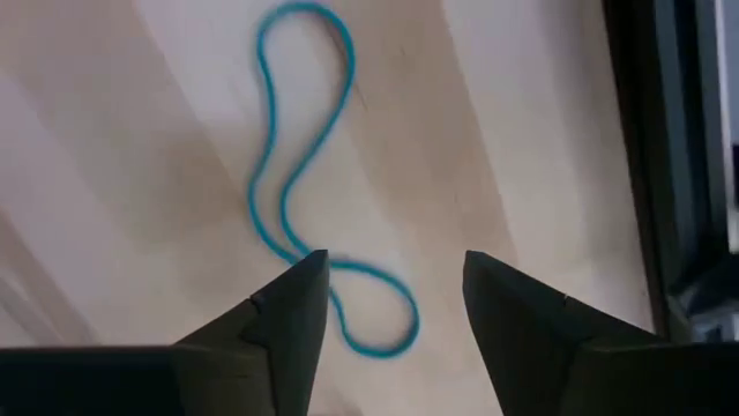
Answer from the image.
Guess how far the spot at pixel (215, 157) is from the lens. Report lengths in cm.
Depth: 12.7 cm.
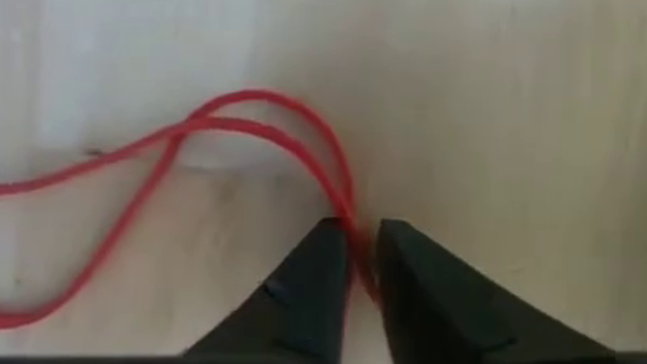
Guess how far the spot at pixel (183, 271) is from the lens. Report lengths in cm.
Depth: 9.8 cm.
